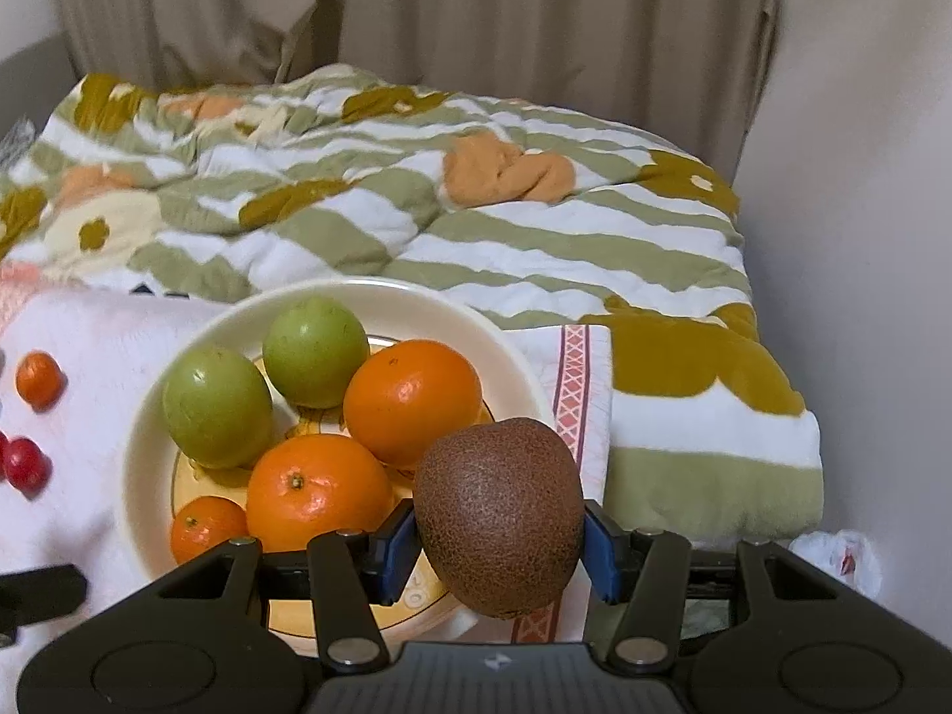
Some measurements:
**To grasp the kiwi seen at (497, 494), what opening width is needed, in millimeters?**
roughly 44 millimeters

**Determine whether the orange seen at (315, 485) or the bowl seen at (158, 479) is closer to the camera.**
The orange is nearer the lens.

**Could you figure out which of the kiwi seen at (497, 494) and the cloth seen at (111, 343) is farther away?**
The cloth sits farther back.

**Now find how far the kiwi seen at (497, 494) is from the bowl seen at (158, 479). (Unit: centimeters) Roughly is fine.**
Best guess: 17 centimeters.

